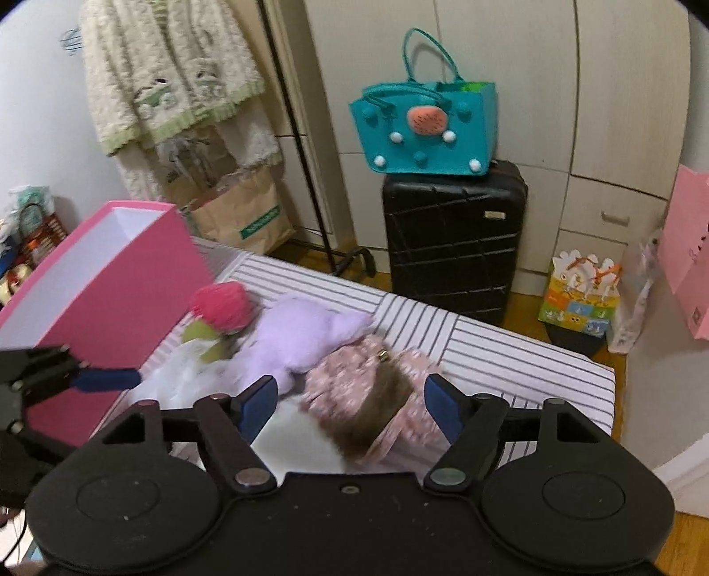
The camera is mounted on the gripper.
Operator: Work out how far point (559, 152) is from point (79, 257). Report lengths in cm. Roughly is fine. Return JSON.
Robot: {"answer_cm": 105}
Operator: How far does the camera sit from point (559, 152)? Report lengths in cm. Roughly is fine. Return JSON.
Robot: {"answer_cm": 67}
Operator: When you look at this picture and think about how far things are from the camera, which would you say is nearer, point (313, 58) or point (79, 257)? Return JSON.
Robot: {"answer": "point (79, 257)"}
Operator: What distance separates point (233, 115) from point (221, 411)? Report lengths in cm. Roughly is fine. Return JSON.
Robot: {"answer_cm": 111}
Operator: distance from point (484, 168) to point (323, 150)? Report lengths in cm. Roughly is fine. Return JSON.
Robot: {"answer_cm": 70}
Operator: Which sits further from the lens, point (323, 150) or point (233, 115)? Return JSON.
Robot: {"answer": "point (323, 150)"}
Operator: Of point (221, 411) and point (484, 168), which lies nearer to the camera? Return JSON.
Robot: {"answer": "point (221, 411)"}
